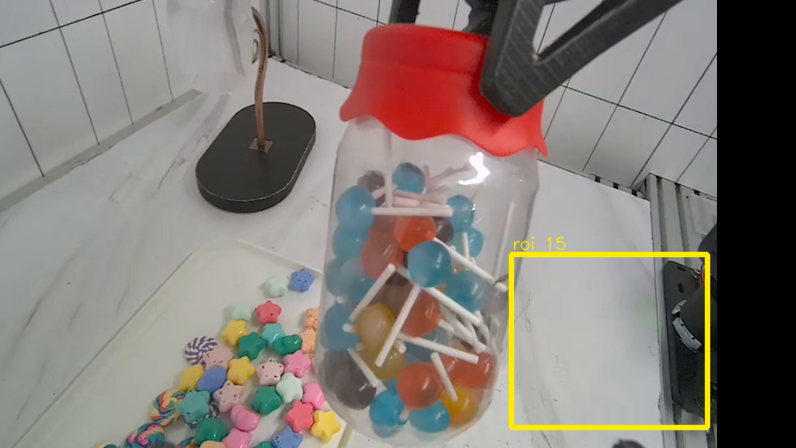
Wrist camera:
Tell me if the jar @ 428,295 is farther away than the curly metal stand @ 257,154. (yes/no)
No.

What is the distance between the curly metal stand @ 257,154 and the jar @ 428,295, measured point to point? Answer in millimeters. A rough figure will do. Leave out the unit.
476

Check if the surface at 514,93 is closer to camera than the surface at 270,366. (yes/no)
Yes.

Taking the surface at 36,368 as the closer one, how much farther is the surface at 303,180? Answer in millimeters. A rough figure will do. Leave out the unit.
201

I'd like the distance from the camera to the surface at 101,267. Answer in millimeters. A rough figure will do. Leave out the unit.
454

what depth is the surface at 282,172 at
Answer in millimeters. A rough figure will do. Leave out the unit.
558

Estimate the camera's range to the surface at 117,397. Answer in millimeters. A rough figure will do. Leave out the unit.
368

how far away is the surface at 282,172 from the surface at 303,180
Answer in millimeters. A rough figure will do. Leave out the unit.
34

